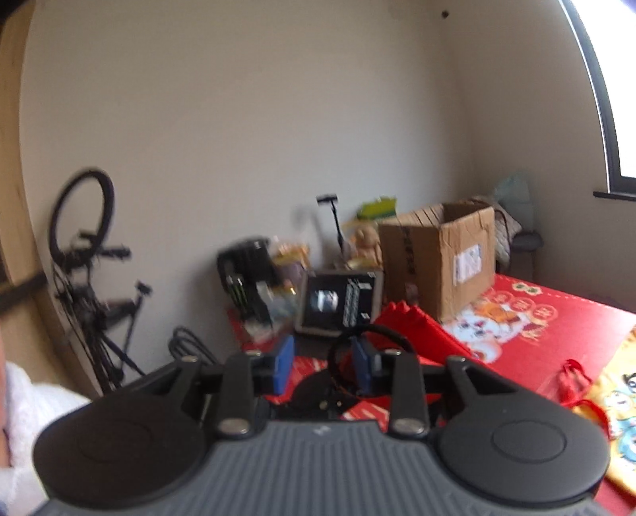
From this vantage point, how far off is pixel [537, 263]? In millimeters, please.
1315mm
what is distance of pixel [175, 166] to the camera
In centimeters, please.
92.9cm
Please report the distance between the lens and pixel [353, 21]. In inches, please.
43.0in
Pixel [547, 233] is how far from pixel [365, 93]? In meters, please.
1.185m
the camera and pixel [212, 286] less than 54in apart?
Yes
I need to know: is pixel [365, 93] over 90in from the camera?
No
